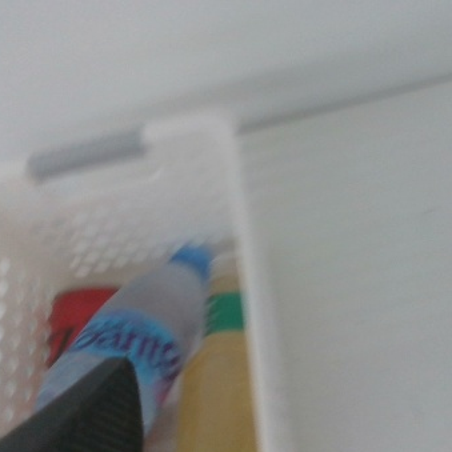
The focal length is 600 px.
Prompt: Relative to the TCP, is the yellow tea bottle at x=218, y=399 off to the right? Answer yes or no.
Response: no

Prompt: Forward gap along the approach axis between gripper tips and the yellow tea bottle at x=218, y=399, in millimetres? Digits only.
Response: 200

